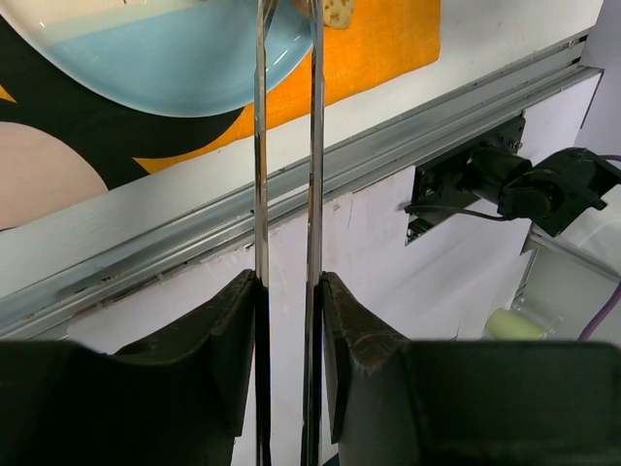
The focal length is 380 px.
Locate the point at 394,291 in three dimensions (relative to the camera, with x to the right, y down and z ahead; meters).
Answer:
(0.133, 0.080, 0.557)

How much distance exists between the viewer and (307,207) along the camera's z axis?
0.37 m

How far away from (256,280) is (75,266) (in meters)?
0.20

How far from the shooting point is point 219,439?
0.265ft

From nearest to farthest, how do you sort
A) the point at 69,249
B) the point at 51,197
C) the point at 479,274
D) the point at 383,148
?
1. the point at 51,197
2. the point at 69,249
3. the point at 383,148
4. the point at 479,274

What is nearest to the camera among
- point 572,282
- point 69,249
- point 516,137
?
point 69,249

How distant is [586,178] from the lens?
0.38 metres

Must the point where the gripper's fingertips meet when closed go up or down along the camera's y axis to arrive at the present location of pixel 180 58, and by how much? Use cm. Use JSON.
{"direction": "up", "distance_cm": 12.4}

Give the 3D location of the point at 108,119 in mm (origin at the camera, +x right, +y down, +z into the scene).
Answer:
(-117, -70, 226)

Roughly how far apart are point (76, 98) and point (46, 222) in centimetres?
8.2

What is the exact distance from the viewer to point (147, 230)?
284mm

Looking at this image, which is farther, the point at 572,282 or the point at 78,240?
the point at 572,282

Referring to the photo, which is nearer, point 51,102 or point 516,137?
point 51,102

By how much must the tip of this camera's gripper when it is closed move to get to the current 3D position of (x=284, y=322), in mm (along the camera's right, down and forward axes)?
(-16, 81, 284)

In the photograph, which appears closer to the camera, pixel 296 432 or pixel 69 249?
pixel 69 249

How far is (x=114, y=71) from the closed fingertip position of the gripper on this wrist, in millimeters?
160

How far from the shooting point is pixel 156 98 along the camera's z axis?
22.9cm

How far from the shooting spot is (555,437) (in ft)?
0.10

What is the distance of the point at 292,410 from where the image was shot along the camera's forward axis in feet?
1.82

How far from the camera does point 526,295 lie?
0.92m

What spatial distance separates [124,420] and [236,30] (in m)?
0.24

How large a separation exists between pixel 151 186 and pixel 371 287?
13.04 inches

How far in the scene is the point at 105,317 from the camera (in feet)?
0.98

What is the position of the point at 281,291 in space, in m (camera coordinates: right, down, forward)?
(-0.023, 0.058, 0.403)

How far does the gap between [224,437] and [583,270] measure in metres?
0.91

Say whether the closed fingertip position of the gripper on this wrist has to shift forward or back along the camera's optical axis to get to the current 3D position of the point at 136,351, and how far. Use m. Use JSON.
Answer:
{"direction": "back", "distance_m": 0.079}

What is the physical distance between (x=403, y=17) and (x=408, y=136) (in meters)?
0.12
